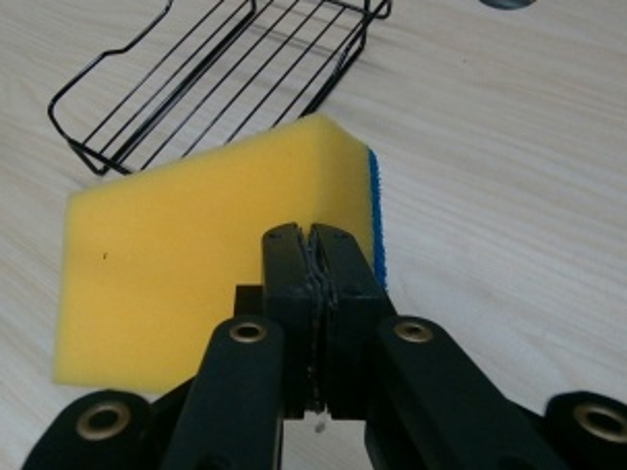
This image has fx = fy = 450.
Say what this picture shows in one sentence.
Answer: A black gripper is in front of a yellow sponge with a blue side, with a black wire rack behind it on a pale wood-grain surface.
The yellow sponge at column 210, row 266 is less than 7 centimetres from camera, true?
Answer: no
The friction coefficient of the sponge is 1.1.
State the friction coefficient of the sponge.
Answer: 1.1
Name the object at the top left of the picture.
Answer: a black wire rack
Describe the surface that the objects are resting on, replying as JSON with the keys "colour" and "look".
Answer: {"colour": "pale beige", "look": "wood grain"}
